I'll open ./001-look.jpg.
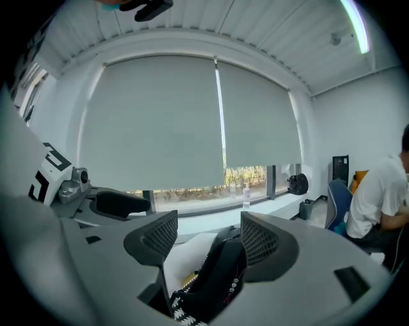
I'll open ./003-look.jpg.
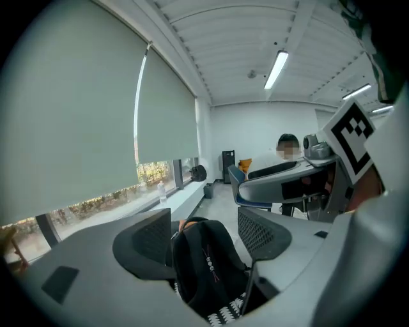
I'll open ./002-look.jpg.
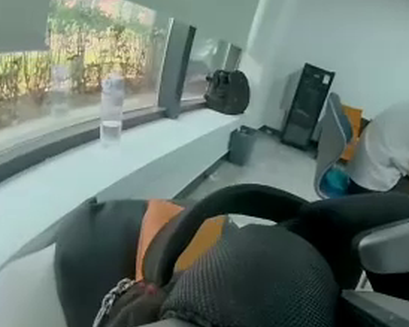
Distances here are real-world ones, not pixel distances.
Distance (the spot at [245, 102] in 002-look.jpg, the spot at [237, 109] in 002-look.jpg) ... 4.6 in
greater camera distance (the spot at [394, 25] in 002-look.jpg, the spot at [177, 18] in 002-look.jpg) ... The spot at [394, 25] in 002-look.jpg
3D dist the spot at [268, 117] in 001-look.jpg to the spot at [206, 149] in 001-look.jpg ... 46.6 in
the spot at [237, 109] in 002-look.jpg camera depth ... 82.6 in
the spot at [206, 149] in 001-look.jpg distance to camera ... 41.6 in
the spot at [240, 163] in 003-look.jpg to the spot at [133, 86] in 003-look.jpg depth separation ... 103.9 in
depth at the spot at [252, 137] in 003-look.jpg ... 132.3 in
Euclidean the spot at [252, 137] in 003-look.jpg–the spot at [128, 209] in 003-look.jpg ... 153.6 in
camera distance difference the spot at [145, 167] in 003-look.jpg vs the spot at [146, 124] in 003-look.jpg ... 6.3 in
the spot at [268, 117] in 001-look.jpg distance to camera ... 52.3 in
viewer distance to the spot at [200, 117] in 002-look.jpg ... 71.3 in
